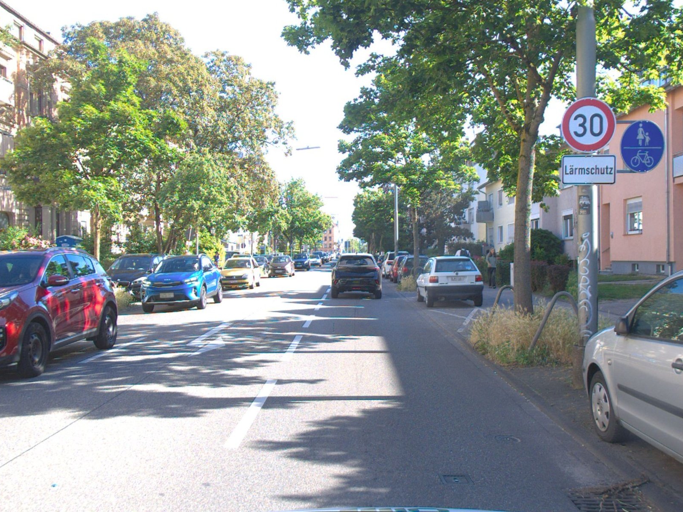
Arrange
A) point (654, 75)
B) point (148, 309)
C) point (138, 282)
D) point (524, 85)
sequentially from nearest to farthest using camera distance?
point (654, 75), point (524, 85), point (148, 309), point (138, 282)

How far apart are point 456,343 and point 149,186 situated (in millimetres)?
33856

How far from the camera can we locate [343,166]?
30.9 metres

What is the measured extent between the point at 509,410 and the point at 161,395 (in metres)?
3.61

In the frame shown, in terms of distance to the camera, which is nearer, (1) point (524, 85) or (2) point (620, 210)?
(1) point (524, 85)

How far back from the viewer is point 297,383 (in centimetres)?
814

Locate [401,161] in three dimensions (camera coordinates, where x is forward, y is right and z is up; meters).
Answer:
(29.63, 2.59, 3.88)

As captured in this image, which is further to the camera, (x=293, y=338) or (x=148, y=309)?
(x=148, y=309)

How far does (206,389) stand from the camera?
7.68 metres

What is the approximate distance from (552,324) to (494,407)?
12.6 feet

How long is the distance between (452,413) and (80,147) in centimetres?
1504

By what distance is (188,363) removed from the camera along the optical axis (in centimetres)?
945

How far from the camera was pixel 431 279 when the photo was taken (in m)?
19.2

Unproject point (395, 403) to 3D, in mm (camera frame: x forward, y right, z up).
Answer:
(7068, 554, -1444)

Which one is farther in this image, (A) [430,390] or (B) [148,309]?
(B) [148,309]

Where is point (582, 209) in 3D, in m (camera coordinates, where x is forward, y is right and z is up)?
(40.43, 14.29, 2.62)

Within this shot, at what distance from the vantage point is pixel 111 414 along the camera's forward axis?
6.51 m

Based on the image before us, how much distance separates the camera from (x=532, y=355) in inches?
372

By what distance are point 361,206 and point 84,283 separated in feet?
222

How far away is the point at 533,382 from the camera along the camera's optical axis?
8335 millimetres

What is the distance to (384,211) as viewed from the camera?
2600 inches

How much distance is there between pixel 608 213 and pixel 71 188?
1103 inches

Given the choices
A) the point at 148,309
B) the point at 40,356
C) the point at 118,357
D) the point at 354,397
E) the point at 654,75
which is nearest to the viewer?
the point at 354,397
